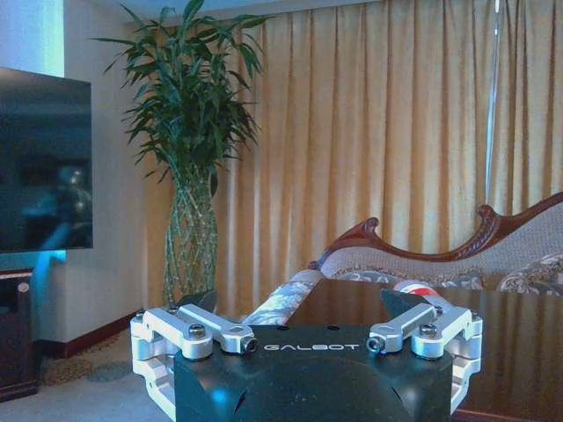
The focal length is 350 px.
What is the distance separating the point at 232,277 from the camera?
103.92 inches

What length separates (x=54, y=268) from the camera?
2118mm

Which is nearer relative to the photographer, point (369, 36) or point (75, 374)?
point (75, 374)

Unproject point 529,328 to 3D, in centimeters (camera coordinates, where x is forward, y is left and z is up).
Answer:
(48.6, -34.9, -16.1)

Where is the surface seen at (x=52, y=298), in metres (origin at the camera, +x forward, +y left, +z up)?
(2.126, 1.435, -0.517)

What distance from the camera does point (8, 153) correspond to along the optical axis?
174.3 cm

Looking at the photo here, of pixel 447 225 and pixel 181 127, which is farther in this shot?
pixel 447 225

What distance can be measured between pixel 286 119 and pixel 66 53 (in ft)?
4.706

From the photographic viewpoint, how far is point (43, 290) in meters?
2.135

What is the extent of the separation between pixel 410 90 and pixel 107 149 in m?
2.114

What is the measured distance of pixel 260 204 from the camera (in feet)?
8.462

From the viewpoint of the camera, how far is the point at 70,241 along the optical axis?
6.283ft

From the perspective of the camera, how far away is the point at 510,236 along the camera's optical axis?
1.704 meters

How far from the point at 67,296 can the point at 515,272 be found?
246.5cm

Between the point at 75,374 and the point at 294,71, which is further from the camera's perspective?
the point at 294,71

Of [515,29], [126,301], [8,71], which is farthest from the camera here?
[126,301]

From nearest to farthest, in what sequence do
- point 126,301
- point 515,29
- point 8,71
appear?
point 8,71, point 515,29, point 126,301

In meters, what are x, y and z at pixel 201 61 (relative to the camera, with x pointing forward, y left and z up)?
(1.812, 0.434, 0.809)

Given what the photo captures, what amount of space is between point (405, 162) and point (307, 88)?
2.833ft

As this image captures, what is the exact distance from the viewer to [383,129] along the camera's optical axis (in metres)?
2.343

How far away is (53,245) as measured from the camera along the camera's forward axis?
186.9cm

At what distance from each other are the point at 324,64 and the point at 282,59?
12.18 inches

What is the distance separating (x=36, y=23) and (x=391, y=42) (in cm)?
224.6
